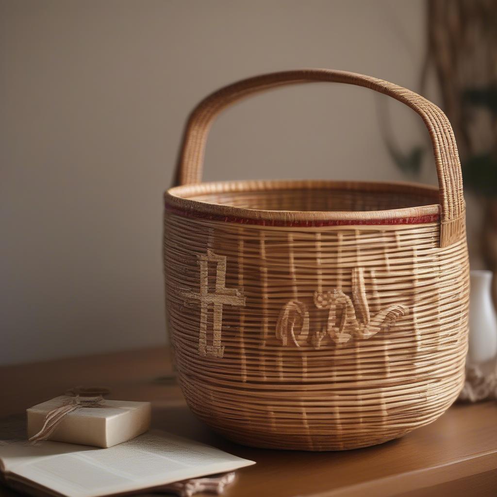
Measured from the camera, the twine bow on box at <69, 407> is 864 mm away.
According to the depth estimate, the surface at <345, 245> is 800 mm from the camera.
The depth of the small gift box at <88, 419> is 848 mm.
